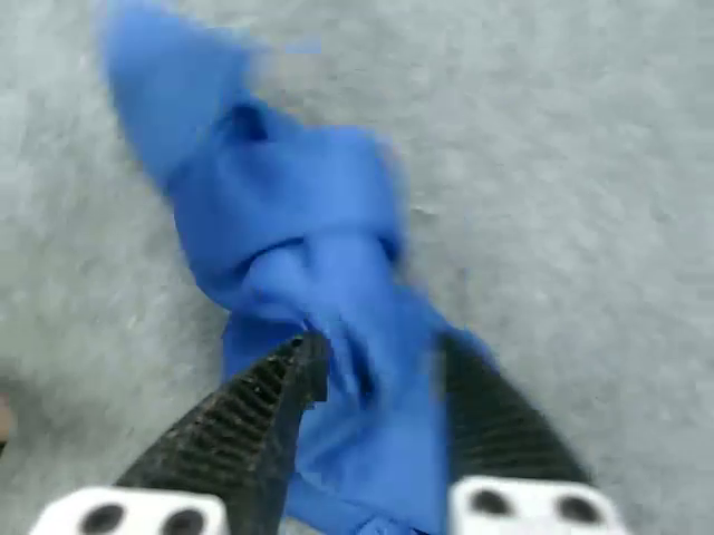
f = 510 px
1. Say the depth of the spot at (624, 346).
Depth: 28.1 cm.
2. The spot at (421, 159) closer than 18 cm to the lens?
no
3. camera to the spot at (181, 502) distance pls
Estimated at 7.4 cm.
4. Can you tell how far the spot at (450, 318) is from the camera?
Maybe 27.0 cm.
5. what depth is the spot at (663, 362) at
The camera is 28.4 cm from the spot at (663, 362).
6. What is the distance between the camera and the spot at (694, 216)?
About 28.2 cm from the camera.
